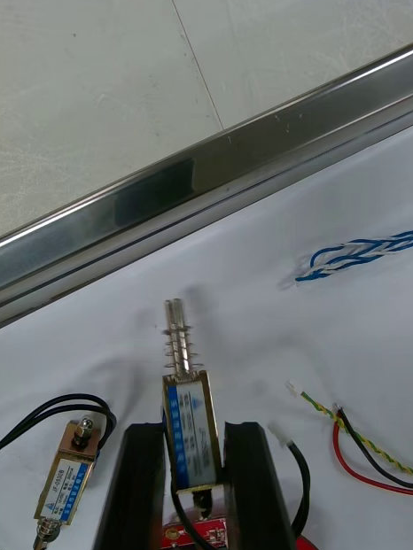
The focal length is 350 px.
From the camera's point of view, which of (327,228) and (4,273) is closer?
(4,273)

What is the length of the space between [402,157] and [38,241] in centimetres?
12.4

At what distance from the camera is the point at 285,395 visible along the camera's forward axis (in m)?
0.14

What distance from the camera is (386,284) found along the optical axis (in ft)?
0.45

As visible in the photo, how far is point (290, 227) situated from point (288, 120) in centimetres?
4.3

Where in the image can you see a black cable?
(37, 419)

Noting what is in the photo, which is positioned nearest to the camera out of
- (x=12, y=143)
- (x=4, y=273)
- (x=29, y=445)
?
(x=4, y=273)

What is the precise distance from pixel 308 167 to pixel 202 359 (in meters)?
0.08

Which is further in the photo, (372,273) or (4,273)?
(372,273)

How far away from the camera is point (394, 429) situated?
0.499ft

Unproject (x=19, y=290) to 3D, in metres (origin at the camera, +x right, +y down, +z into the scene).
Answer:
(-0.052, 0.004, 0.095)

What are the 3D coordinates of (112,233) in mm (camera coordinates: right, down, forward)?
(-24, -11, 89)

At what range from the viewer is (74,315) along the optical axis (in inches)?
4.79

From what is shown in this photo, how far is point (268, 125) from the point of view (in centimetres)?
8.9

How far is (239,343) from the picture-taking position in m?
0.13

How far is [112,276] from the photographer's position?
12.0 centimetres

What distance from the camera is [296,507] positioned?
155 millimetres
